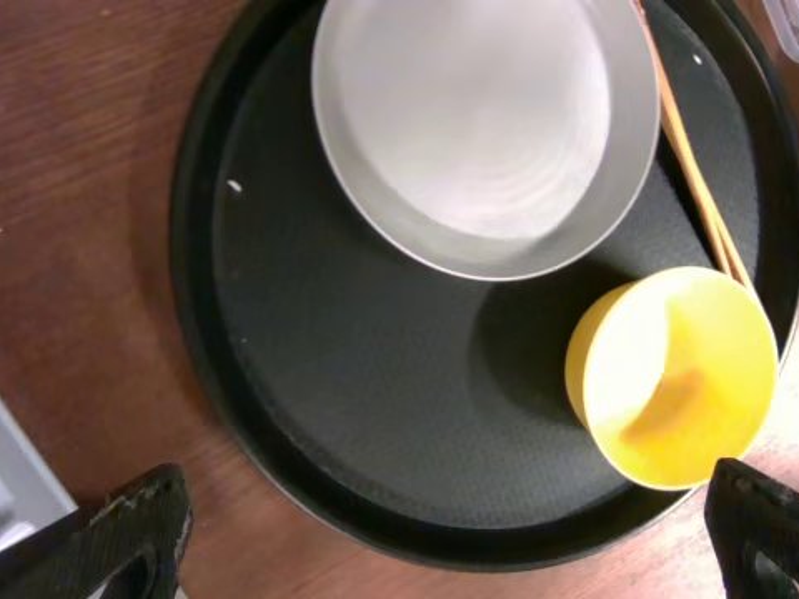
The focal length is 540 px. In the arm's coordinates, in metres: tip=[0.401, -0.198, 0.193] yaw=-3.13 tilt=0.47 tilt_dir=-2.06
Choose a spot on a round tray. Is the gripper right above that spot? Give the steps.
Round tray: pixel (378, 365)
Going straight down, the gripper lands at: (359, 346)
Offset right in the image ~ 0.010 m
Offset up in the image ~ -0.011 m
Image right, in the arm's axes = (cos(yaw), sin(yaw)) = (cos(-3.13), sin(-3.13)) = (-1.000, -0.012)
Image up, in the arm's axes = (-sin(yaw), cos(yaw)) = (0.012, -1.000)
Move = offset right * image right + offset up * image up = 0.010 * (-1.000, -0.012) + (-0.011) * (0.012, -1.000) = (-0.010, 0.011) m
New position = tip + move = (0.401, -0.198) + (-0.010, 0.011) = (0.391, -0.187) m
Distance to move = sqrt((-0.010)**2 + 0.011**2) = 0.015 m
Lined up (within 0.02 m)? 0.015 < 0.02, so yes
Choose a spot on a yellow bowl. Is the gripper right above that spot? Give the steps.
Yellow bowl: pixel (671, 358)
Going straight down, the gripper lands at: (359, 346)
Offset right in the image ~ 0.191 m
Offset up in the image ~ -0.011 m
Image right, in the arm's axes = (cos(yaw), sin(yaw)) = (cos(-3.13), sin(-3.13)) = (-1.000, -0.012)
Image up, in the arm's axes = (-sin(yaw), cos(yaw)) = (0.012, -1.000)
Move = offset right * image right + offset up * image up = 0.191 * (-1.000, -0.012) + (-0.011) * (0.012, -1.000) = (-0.191, 0.009) m
New position = tip + move = (0.401, -0.198) + (-0.191, 0.009) = (0.210, -0.189) m
Distance to move = sqrt((-0.191)**2 + 0.009**2) = 0.191 m
Lined up (within 0.02 m)? 0.191 >= 0.02, so no
